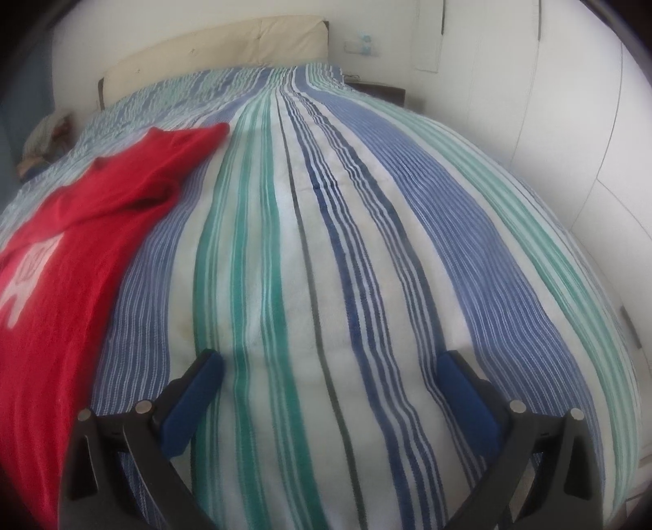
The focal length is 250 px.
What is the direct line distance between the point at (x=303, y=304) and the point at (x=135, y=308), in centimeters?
8.9 centimeters
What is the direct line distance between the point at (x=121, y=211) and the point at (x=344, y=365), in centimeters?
20.7 centimeters
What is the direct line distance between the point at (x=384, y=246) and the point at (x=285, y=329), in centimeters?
6.9 centimeters
